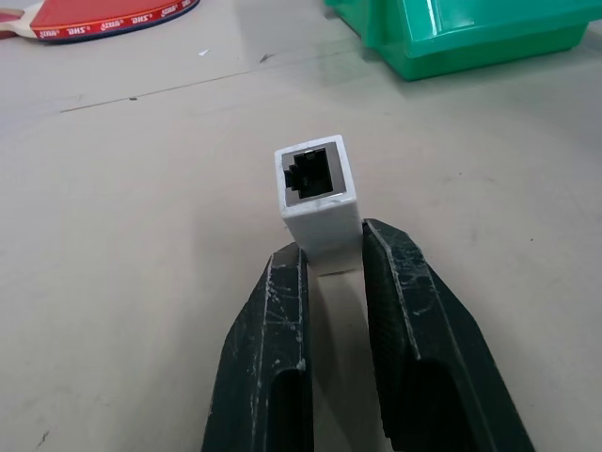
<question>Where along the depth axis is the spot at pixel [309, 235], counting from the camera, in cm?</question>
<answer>9.0 centimetres</answer>
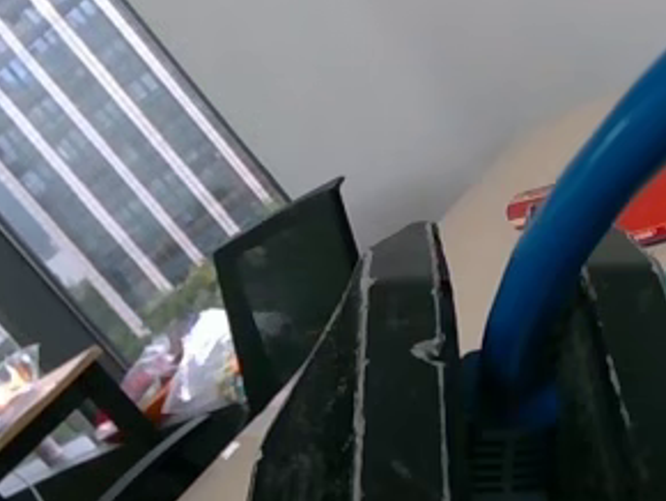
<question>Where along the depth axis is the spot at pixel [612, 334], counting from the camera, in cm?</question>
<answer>6.8 centimetres</answer>
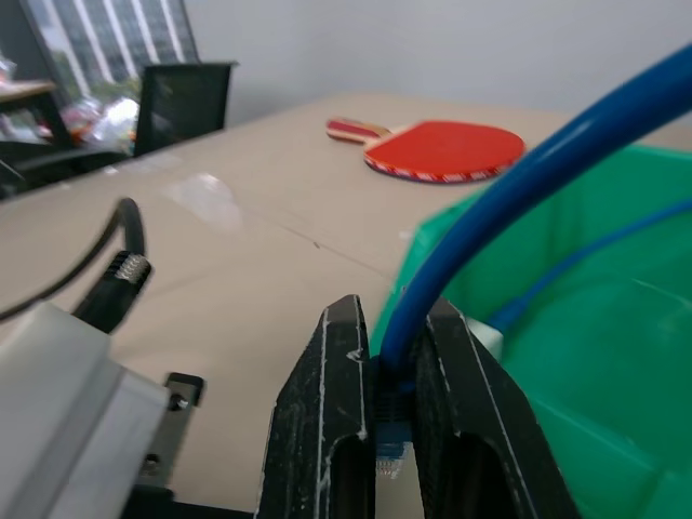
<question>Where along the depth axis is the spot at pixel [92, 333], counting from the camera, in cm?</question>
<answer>8.9 centimetres</answer>
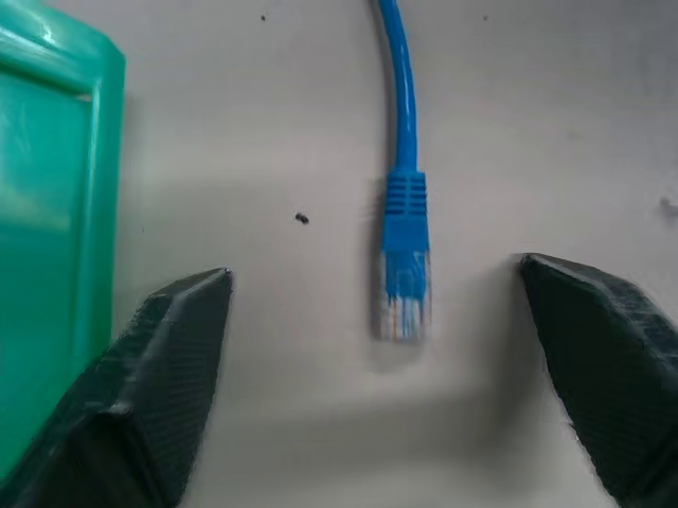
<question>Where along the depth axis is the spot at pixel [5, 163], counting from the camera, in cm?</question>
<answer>7.3 centimetres</answer>
